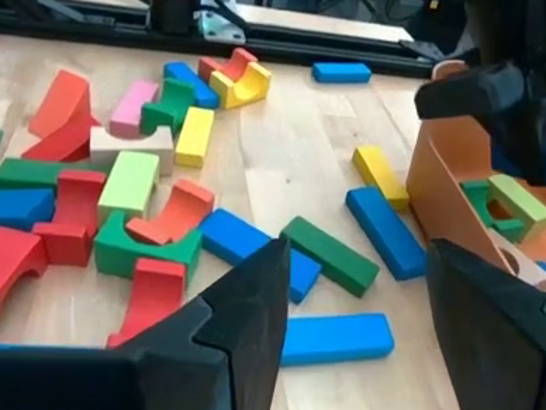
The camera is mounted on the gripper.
Of the yellow block seen at (370, 161) and the pink block seen at (141, 95), which is closer to the fingertips on the gripper?
The yellow block

Does the pink block seen at (141, 95) appear to the left or to the right of the green block seen at (348, 268) in the frame?
Left

Taking the yellow block seen at (370, 161) as the starting point, is the green block seen at (348, 268) up or down in the frame?
Down

Is advancing the gripper 10 inches too little to take its fingertips up to the green block seen at (348, 268)?
No

